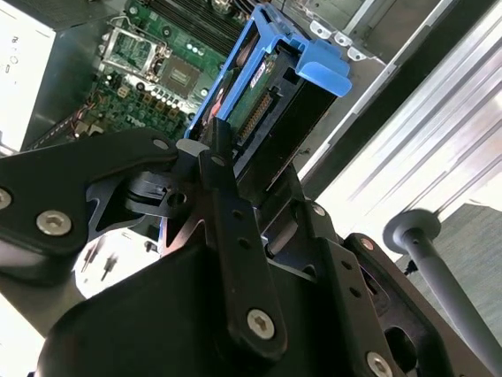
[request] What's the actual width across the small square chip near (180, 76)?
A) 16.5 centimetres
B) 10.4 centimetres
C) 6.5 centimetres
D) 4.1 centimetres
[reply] D
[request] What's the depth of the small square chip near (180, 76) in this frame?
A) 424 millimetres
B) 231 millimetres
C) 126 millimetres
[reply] A
